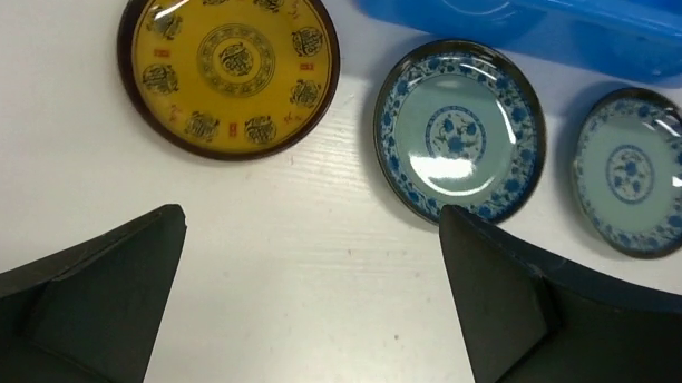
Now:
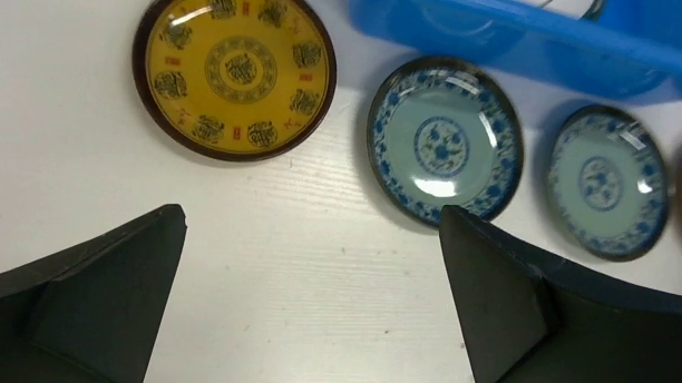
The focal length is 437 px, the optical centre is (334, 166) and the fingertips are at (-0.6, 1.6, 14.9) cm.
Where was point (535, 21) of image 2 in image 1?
out of view
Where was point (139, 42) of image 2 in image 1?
[125, 34]
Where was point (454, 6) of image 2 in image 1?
out of view
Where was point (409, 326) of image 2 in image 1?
[420, 331]
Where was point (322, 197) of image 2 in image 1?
[326, 196]
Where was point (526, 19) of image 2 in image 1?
out of view
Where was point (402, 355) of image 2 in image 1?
[412, 361]
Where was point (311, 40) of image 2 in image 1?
[312, 25]
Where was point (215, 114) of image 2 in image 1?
[209, 109]
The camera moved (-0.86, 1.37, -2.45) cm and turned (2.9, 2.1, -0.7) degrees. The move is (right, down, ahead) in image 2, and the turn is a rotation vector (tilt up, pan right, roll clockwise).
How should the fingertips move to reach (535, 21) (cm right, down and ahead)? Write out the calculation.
Match in image 1: out of view, so can't triangulate
Depth ~ 27.0 cm
Right of the camera ~ 12.5 cm
Down from the camera ~ -9.1 cm
From the fingertips = (right, down, depth) - fingertips = (12.5, -9.1, 27.0) - (-0.6, 1.6, 14.9) = (13.1, -10.7, 12.1) cm
Is that point where the fingertips would close? no
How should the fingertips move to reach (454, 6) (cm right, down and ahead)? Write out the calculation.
Match in image 1: out of view, so can't triangulate
Depth ~ 25.8 cm
Right of the camera ~ 7.1 cm
Down from the camera ~ -9.6 cm
From the fingertips = (right, down, depth) - fingertips = (7.1, -9.6, 25.8) - (-0.6, 1.6, 14.9) = (7.7, -11.2, 10.9) cm
Is that point where the fingertips would close? no
